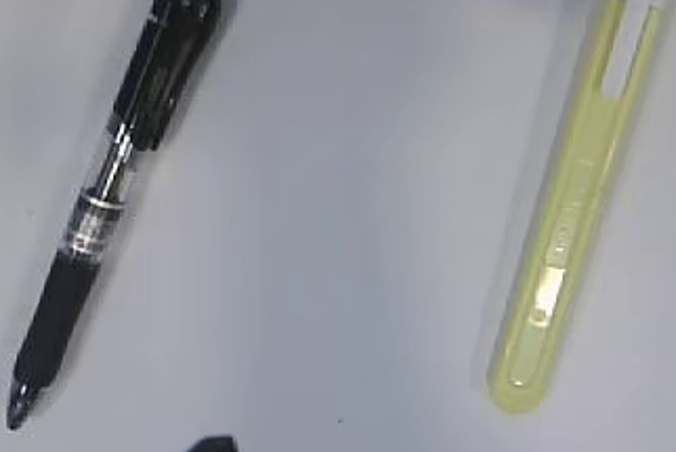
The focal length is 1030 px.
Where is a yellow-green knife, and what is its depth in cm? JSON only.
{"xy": [609, 87], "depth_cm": 26.1}
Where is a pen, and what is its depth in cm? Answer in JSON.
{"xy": [185, 13], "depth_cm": 26.3}
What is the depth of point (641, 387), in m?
0.291
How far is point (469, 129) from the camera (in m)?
0.276
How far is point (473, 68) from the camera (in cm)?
27.3
